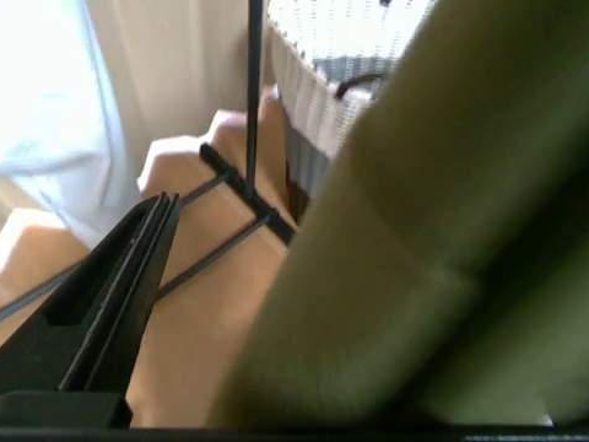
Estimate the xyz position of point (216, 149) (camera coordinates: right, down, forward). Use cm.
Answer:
(-21.1, -19.5, 109.0)

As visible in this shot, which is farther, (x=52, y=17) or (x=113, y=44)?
(x=113, y=44)

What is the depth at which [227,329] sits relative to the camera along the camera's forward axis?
86.8 centimetres

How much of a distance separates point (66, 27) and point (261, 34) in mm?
425

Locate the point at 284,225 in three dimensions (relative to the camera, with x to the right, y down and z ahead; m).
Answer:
(-0.026, 0.010, 1.006)

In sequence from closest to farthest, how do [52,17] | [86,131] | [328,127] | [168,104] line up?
[52,17] → [86,131] → [328,127] → [168,104]

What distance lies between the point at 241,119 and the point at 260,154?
0.129 meters

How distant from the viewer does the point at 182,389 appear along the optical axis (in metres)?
0.792

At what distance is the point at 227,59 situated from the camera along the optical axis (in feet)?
3.108

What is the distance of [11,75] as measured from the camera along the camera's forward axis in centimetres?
28.9

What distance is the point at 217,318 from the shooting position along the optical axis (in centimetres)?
87.4

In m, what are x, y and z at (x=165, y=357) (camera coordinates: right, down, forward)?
(-0.264, 0.279, 0.817)

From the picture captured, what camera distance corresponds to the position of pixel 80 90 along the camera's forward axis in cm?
31.7

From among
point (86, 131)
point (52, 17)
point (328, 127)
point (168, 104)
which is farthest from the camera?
point (168, 104)

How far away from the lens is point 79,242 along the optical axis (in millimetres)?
923

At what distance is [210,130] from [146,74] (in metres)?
0.271

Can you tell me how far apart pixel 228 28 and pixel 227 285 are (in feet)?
1.871

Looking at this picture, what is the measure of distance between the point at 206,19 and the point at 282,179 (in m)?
0.424

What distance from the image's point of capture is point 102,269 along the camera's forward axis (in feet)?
0.378

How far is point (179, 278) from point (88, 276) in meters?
0.824

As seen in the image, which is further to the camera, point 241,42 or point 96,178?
point 241,42

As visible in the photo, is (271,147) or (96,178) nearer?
(96,178)

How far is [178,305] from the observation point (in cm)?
87.3
